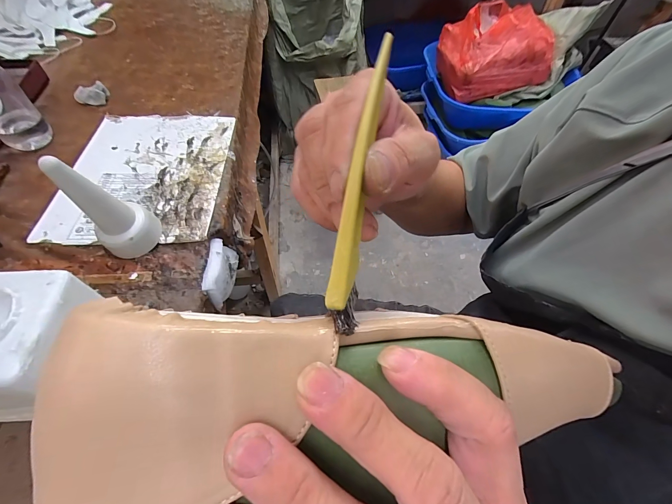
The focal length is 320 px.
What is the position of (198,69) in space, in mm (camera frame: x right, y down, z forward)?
(-302, -401, 697)

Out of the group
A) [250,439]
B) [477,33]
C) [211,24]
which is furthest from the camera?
[477,33]

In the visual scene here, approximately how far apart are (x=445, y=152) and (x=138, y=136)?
3.888 ft

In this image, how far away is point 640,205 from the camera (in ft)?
0.637

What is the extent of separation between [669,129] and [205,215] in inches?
18.49

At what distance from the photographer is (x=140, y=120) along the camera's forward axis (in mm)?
581

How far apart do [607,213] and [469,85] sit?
114.2 cm

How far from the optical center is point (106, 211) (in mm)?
364

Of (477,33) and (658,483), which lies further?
(477,33)

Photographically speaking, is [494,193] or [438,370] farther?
[494,193]

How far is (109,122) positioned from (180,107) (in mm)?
124

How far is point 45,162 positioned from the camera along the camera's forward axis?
300 mm

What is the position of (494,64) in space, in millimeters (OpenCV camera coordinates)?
(554, -657, 1110)

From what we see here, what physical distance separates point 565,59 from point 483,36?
1.319ft

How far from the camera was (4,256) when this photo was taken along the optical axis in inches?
16.04

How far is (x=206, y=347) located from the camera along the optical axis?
0.096 metres

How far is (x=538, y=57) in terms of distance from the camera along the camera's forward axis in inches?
44.74

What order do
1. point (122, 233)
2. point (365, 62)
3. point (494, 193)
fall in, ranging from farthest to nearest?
point (365, 62)
point (122, 233)
point (494, 193)

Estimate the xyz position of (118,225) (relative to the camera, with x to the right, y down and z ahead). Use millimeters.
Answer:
(-262, -32, 383)

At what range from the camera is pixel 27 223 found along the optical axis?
1.446ft

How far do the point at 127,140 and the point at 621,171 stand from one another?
0.659m

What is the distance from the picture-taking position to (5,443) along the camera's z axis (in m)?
0.302
